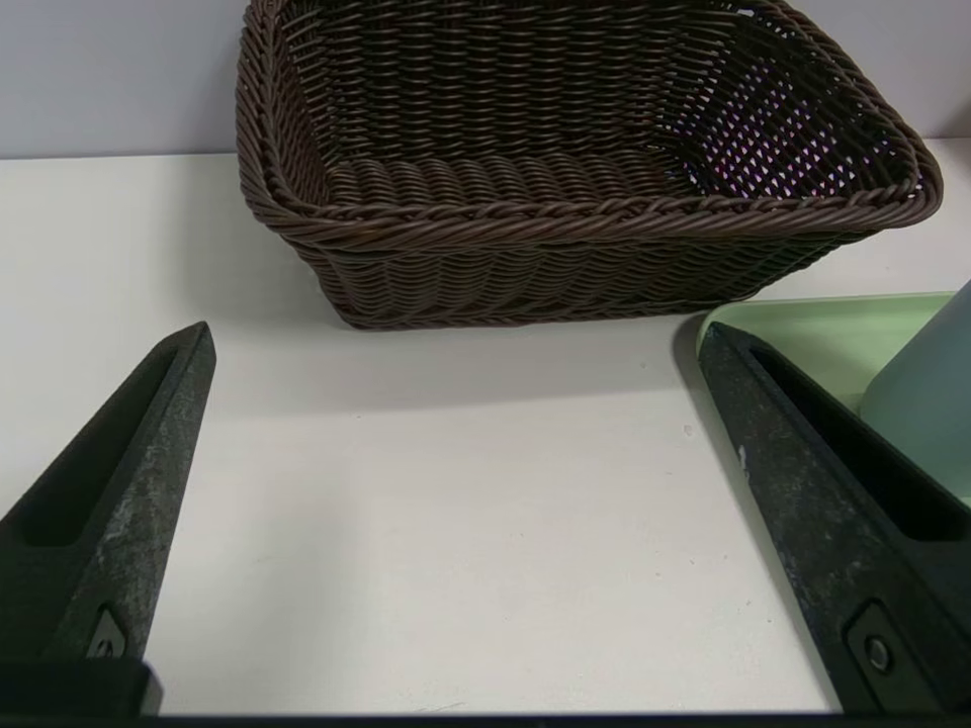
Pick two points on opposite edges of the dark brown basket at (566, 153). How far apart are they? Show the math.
True span ≈ 29.1 cm
Edge pixels: (239, 165), (938, 165)
Span in the image = 938 - 239 = 699 px
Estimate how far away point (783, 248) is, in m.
0.283
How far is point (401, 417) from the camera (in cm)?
30.3
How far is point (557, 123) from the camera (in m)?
0.404
